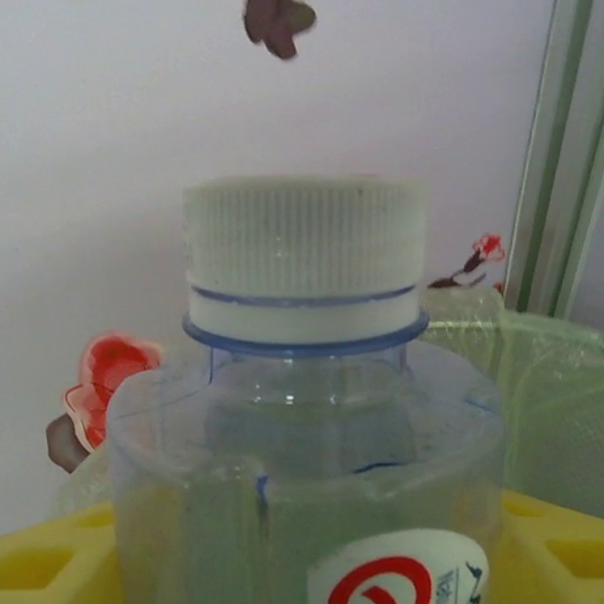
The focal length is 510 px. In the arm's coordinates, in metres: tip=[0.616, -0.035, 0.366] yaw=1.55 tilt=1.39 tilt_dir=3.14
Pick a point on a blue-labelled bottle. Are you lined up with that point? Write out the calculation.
Blue-labelled bottle: pixel (309, 473)
Going straight down, the gripper lands at: (308, 514)
Gap right in the image ≈ 0.003 m
Gap up in the image ≈ -0.015 m, ignoring height (the point only appears above the landing spot because of the viewpoint)
Image right, in the arm's axes = (cos(yaw), sin(yaw)) = (cos(1.55), sin(1.55)) = (0.021, 1.000)
Image up, in the arm's axes = (-sin(yaw), cos(yaw)) = (-1.000, 0.021)
Move = gap right · image right + gap up · image up = 0.003 · (0.021, 1.000) + (-0.015) · (-1.000, 0.021) = (0.015, 0.003) m
Goal = tip + move = (0.616, -0.035) + (0.015, 0.003) = (0.631, -0.032) m
Length of the move = √(0.015² + 0.003²) = 0.015 m
Lined up (within 0.02 m)? 0.015 < 0.02, so yes
